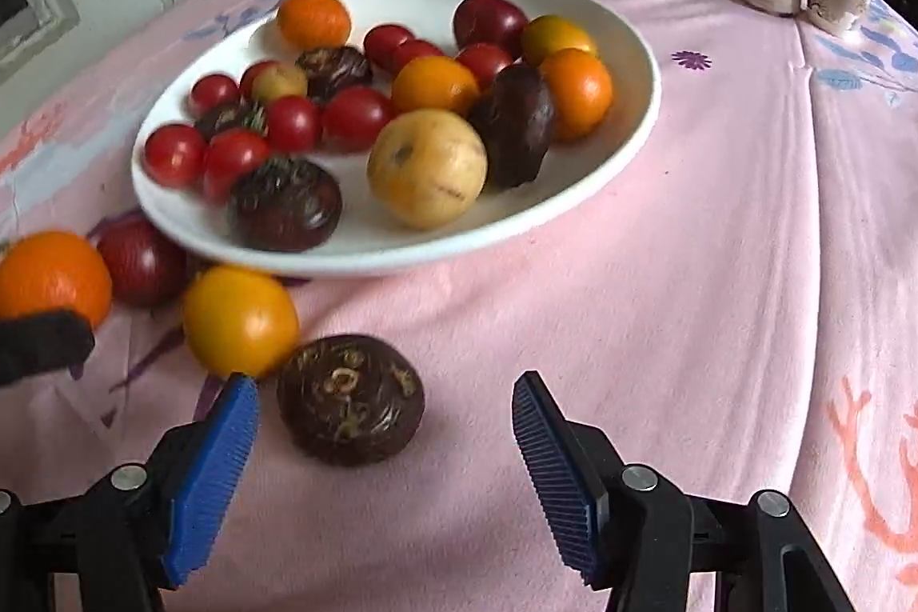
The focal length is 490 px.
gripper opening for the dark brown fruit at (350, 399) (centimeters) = 4.1
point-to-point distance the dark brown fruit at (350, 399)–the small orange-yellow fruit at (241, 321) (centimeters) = 4.2
